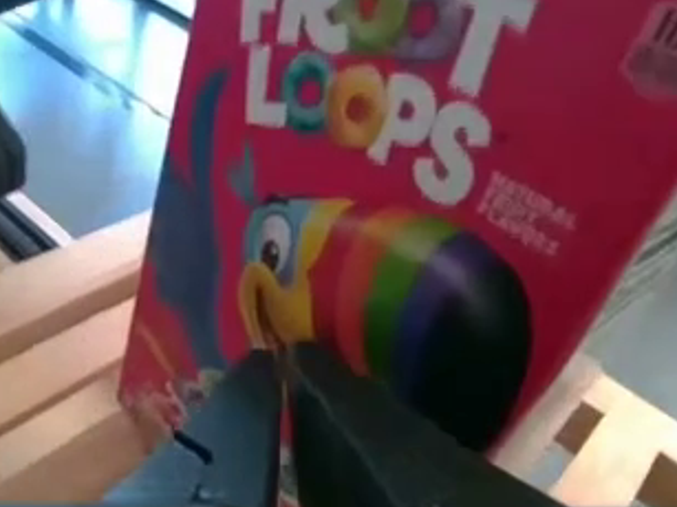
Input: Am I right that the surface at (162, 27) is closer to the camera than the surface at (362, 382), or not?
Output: No.
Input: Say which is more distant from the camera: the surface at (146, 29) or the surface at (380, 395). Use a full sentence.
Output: Of the surface at (146, 29) and the surface at (380, 395), the camera is farther from the surface at (146, 29).
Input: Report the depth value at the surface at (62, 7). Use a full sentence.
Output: The surface at (62, 7) appears at a camera distance of 298.1 centimetres.
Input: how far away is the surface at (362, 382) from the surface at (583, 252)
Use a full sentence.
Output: distance from the surface at (583, 252) to the surface at (362, 382) is roughly 3.1 centimetres
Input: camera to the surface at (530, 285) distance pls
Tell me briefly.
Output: The depth of the surface at (530, 285) is 9.7 centimetres.
